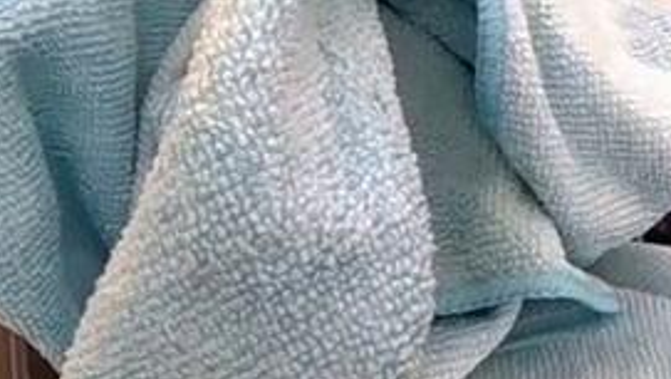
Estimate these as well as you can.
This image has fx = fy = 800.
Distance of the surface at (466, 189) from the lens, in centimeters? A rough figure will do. 16 cm.
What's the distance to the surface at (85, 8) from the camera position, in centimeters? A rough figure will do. 17 cm.
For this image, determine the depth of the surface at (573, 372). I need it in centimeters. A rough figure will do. 16 cm.
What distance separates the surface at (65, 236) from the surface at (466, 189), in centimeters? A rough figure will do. 8 cm.
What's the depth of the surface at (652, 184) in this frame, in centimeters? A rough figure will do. 17 cm.
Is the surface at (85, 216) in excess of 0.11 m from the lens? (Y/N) Y.
